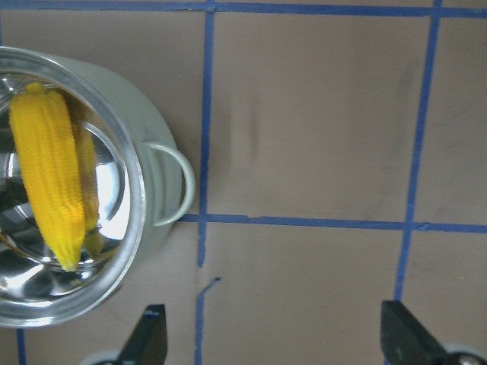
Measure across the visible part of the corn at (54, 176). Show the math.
Physical size: about 17.4 cm
Edges: (27, 85), (79, 259)
Apparent size = sqrt((79 - 27)^2 + (259 - 85)^2) = 182 px
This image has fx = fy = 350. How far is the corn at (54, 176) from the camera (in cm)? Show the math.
Distance = focal length * physical size / apparent size = 350 * 17.4 / 182 = 33.5 cm
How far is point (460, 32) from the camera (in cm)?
37.3
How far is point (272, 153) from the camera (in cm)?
40.5
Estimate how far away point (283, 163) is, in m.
0.407
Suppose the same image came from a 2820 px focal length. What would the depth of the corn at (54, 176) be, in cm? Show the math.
Distance = focal length * physical size / apparent size = 2820 * 17.4 / 182 = 269.6 cm
